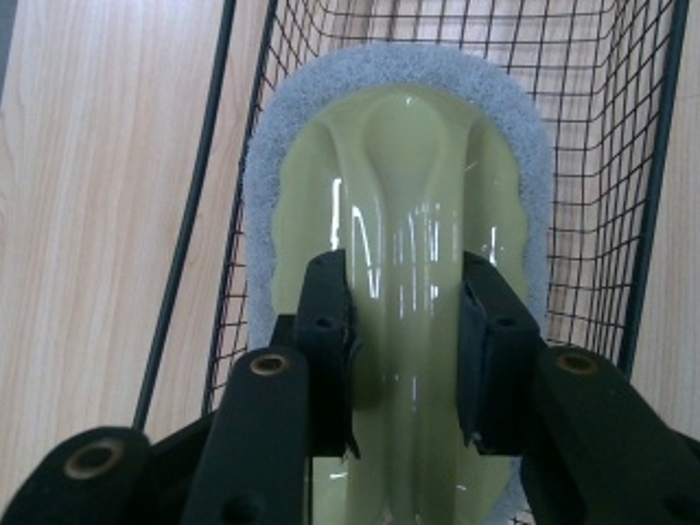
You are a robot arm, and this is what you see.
How far off is pixel (156,311) from whoever took this picture, in inches?
11.7 inches.

What's the depth of pixel (235,418) in this frame, in inches?
2.4 inches.

I need to know: is pixel (672,66) over 3 inches from the camera? Write 1 for yes and 0 for no.
1

I need to know which of pixel (53,366) and pixel (265,60) is farther from the camera.
Pixel (53,366).

How far does the camera sit from pixel (5,57), in inches?
45.0 inches.

What's the as-the-crow-flies distance from pixel (156,311) to pixel (370,438), in inches?
9.5 inches.

Depth of pixel (370,438) from the viewer, in inches?
3.6 inches.

